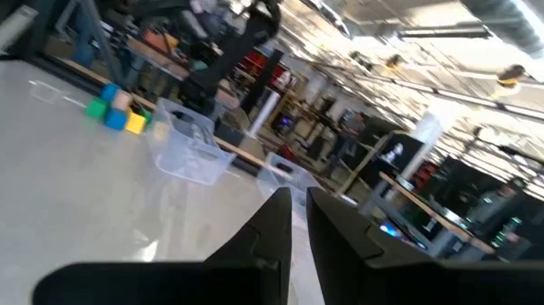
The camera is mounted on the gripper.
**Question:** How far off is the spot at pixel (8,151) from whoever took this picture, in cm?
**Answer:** 34.8

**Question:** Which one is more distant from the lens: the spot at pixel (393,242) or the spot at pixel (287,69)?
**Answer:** spot at pixel (287,69)

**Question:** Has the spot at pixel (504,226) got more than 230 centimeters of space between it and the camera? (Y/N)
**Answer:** Y

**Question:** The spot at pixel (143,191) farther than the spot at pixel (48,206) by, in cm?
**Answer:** 12.6

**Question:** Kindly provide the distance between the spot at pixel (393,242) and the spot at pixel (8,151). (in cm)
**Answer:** 44.6

